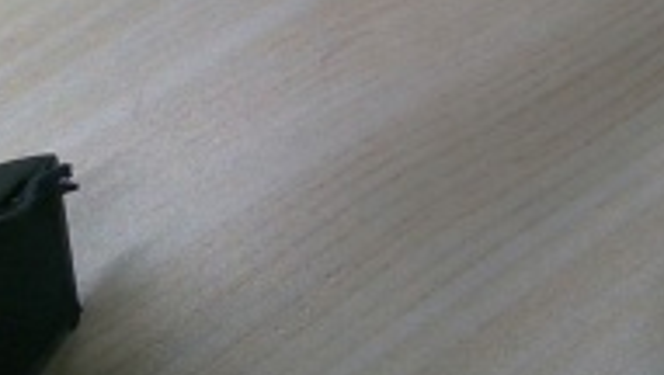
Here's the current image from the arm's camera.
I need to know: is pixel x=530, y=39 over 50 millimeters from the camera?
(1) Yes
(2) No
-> 1
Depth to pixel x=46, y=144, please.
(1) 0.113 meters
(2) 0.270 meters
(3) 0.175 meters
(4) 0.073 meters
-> 1
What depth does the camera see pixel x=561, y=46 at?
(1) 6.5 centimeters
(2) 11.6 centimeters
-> 2
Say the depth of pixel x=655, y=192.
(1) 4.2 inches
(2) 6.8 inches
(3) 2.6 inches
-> 1
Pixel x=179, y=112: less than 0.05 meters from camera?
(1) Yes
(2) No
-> 2
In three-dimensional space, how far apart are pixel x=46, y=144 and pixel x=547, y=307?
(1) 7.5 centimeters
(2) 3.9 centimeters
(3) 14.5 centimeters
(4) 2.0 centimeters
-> 1
